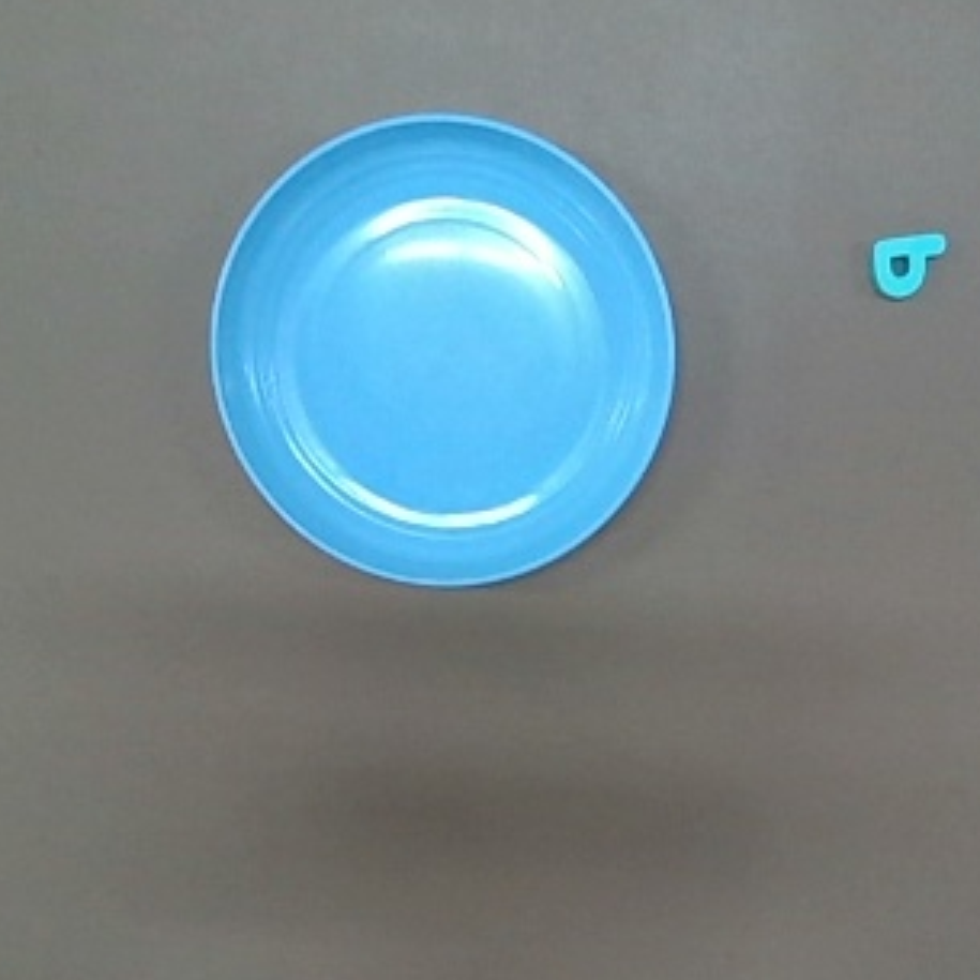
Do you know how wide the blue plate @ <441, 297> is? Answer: 19.6 centimetres.
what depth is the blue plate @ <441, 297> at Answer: 54.1 centimetres.
